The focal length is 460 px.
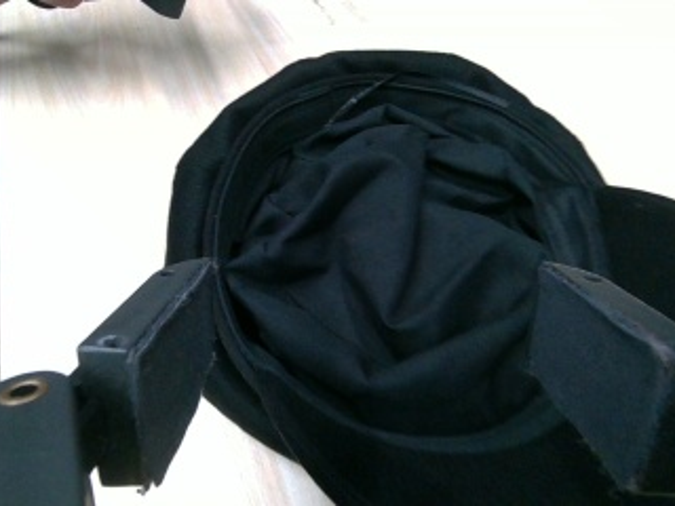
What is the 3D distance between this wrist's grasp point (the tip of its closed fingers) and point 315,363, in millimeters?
69

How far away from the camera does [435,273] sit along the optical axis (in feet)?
0.641

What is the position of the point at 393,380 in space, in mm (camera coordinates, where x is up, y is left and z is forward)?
(-46, -20, 167)

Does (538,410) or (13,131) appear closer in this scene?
(538,410)

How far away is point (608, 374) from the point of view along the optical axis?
7.5 centimetres

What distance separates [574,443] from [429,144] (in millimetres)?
150

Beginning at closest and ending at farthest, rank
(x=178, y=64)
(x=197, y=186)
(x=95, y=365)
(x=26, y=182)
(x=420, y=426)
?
(x=95, y=365) → (x=420, y=426) → (x=197, y=186) → (x=26, y=182) → (x=178, y=64)

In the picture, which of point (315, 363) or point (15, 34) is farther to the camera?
point (15, 34)

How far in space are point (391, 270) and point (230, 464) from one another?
105 mm

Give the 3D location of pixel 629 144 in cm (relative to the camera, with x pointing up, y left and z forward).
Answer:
(7.1, -19.2, 30.4)

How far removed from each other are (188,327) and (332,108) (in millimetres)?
198

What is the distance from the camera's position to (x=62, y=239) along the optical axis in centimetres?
25.3

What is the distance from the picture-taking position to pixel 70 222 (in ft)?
0.852

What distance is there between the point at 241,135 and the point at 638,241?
18.6 cm

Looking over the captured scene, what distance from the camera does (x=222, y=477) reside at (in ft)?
0.610

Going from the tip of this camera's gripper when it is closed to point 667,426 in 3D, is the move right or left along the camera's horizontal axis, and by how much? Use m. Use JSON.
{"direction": "right", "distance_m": 0.041}

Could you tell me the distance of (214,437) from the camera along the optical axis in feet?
0.638

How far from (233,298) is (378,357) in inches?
2.48

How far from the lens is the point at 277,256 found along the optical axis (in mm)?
190

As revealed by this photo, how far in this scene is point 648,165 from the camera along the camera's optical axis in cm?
29.2

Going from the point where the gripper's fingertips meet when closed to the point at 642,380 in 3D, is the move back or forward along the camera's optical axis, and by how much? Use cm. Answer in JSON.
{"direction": "back", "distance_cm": 4.4}

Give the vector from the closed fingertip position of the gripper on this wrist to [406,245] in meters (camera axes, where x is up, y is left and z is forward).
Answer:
(0.010, -0.023, 0.083)

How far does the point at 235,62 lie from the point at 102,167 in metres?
0.135

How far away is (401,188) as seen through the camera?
0.201 metres

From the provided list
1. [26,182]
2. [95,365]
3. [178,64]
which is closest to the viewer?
[95,365]

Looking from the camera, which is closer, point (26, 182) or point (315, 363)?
point (315, 363)

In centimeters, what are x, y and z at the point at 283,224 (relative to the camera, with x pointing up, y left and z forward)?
(1.3, 2.5, 21.3)
